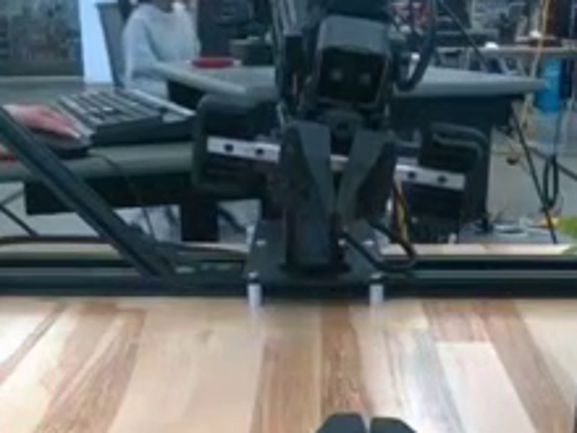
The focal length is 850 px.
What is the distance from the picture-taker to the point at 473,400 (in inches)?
21.43

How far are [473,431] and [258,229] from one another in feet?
1.258

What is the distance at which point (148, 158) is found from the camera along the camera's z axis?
1071 mm

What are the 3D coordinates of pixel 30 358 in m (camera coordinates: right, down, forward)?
(-0.189, 0.104, 0.617)

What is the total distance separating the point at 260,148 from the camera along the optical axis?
1.981 ft

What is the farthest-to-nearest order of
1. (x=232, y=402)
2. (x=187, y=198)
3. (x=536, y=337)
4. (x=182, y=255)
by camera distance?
(x=187, y=198)
(x=182, y=255)
(x=536, y=337)
(x=232, y=402)

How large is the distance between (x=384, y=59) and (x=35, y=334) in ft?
1.115

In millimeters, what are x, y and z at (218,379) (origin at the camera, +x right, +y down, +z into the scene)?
(-48, 112, 579)

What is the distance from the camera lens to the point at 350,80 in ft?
1.880

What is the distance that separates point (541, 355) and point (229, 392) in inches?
9.11

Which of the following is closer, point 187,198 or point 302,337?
point 302,337

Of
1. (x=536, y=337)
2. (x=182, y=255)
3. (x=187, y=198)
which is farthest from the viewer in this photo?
(x=187, y=198)

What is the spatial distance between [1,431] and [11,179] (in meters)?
0.527

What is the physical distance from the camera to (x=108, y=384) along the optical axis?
22.45 inches

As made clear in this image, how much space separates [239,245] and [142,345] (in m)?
0.286

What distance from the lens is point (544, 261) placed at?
79.6 cm

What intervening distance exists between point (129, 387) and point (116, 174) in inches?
19.71

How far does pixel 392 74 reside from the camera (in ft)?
1.869

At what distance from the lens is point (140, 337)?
0.657 meters

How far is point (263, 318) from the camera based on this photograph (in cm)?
69.4

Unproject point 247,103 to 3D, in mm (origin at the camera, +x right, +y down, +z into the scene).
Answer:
(-28, -76, 597)

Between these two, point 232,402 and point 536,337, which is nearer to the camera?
point 232,402

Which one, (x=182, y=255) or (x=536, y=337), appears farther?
(x=182, y=255)
